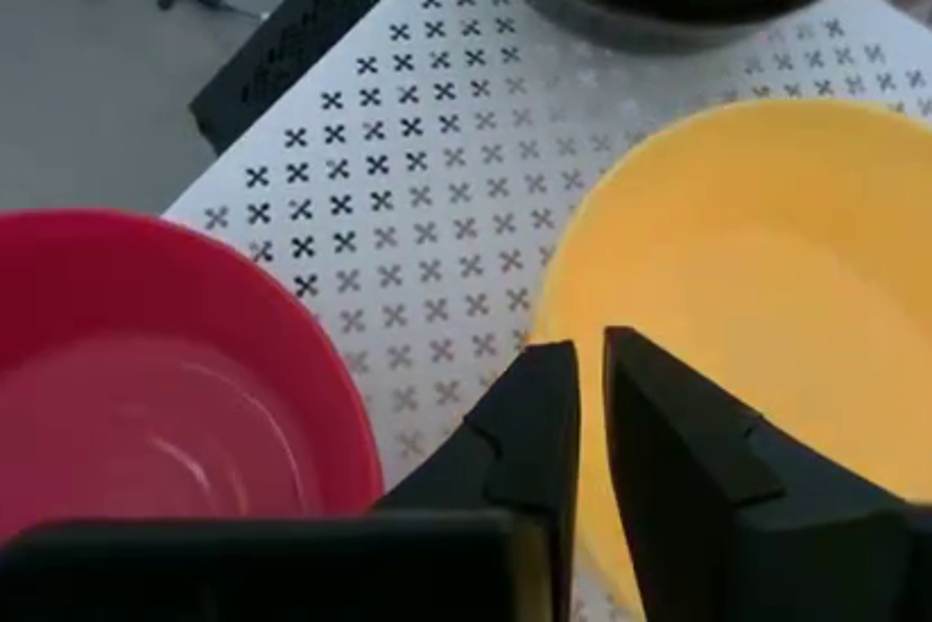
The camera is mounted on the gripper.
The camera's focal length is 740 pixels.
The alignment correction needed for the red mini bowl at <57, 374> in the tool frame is 4 in to the left and 1 in down.
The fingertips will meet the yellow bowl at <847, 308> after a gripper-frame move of 3 in to the right, 1 in down and 2 in forward.
